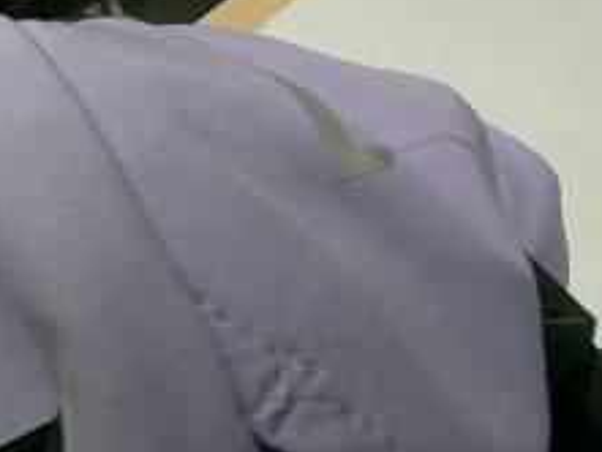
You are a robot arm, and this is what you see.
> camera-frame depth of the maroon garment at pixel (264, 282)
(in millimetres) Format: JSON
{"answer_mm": null}
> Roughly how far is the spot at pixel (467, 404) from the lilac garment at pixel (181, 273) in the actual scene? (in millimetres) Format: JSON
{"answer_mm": 36}
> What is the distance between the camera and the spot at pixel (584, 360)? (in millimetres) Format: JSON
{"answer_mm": 81}
